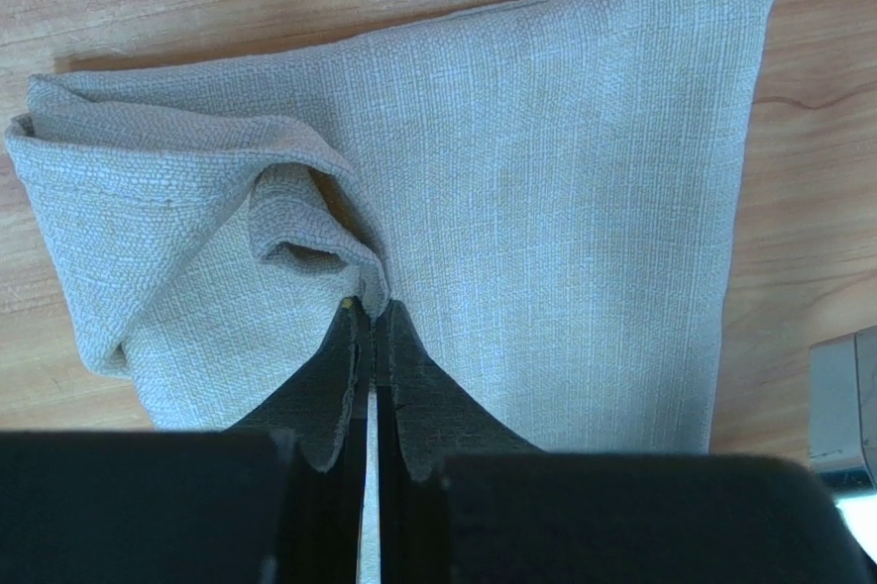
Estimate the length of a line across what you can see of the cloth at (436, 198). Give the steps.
Physical size ≈ 17.5 cm
Edge pixels: (26, 188), (736, 206)
Size in the image = √((736 - 26)² + (206 - 188)²) = 710 px
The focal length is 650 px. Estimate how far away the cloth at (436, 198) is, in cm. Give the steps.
Depth = focal length × physical size / size in the image = 650 × 17.5 / 710 = 16.0 cm
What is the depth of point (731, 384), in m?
0.216
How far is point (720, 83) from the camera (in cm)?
15.6
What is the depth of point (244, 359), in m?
0.172
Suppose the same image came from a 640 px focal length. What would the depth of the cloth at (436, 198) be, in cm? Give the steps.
Depth = focal length × physical size / size in the image = 640 × 17.5 / 710 = 15.8 cm
